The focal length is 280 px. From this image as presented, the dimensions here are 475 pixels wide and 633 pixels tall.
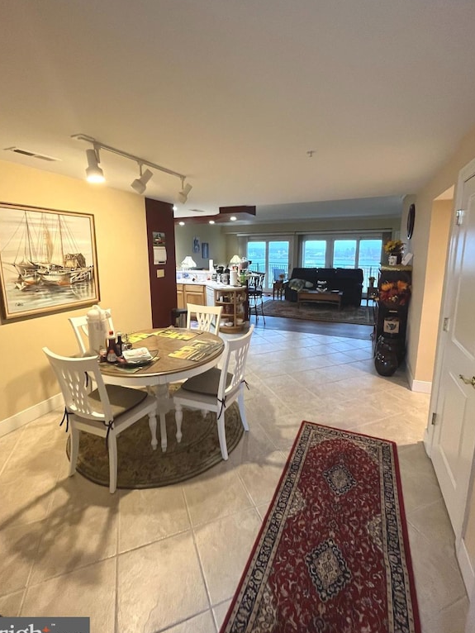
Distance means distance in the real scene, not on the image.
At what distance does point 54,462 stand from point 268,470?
1.59m

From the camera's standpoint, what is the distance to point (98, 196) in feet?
10.1

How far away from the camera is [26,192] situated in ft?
7.90

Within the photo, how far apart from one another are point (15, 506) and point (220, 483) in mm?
1268

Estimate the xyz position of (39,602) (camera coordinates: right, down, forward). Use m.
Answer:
(-0.89, 1.27, 1.35)

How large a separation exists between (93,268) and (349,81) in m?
2.86

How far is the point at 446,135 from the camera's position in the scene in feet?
5.67

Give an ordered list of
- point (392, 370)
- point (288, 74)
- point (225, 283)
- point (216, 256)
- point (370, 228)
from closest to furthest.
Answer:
1. point (288, 74)
2. point (392, 370)
3. point (225, 283)
4. point (370, 228)
5. point (216, 256)

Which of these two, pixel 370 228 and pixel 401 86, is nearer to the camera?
pixel 401 86

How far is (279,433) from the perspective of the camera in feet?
8.22

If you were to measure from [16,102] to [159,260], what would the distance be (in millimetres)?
2835

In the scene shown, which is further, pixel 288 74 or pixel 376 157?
pixel 376 157

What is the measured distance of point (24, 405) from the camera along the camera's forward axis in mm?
2627

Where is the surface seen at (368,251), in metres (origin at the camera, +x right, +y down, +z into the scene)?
(4.20, -2.12, 8.98)

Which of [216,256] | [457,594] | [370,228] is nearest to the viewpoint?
[457,594]

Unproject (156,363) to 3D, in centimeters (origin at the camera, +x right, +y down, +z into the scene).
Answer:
(-59, 33, 208)

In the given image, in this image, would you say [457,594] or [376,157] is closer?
[457,594]

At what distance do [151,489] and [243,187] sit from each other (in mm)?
3165

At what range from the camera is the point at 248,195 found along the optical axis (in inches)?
154

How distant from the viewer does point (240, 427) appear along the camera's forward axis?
2593mm

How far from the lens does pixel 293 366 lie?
12.8 feet

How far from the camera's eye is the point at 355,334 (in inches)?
215

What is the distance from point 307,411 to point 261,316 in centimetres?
419
